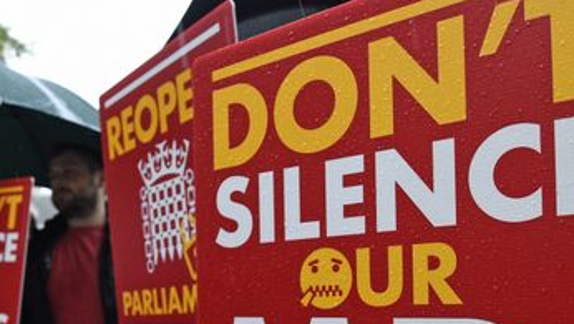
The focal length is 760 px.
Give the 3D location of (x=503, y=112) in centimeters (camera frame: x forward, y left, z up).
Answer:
(90, -25, 6)

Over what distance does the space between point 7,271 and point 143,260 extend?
2.68 ft

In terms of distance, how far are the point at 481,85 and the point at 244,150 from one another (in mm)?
389

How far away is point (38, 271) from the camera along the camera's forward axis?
2.84 meters

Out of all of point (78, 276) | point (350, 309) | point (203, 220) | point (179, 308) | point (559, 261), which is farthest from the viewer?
point (78, 276)

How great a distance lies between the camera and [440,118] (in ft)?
3.13

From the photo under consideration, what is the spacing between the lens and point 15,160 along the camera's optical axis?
3.79m

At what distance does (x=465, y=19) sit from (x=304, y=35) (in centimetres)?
25

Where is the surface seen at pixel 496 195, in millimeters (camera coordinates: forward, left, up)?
(899, -245, -40)

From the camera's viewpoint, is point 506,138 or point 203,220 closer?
point 506,138

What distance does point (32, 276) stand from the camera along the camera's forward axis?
282 cm

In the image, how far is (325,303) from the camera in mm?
1040

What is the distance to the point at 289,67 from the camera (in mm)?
1125

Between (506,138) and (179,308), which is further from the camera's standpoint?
(179,308)

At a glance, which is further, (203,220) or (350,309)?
(203,220)

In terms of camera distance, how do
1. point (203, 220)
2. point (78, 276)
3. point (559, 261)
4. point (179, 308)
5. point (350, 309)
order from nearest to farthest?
point (559, 261) < point (350, 309) < point (203, 220) < point (179, 308) < point (78, 276)

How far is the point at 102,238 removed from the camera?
9.30 ft

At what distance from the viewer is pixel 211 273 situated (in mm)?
1177

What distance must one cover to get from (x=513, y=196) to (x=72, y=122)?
243 cm

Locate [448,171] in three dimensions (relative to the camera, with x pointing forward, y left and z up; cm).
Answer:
(94, -20, -1)

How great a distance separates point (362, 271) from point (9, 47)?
13.9 m

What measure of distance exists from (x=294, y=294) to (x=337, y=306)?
0.24ft

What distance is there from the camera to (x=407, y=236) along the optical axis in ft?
3.20
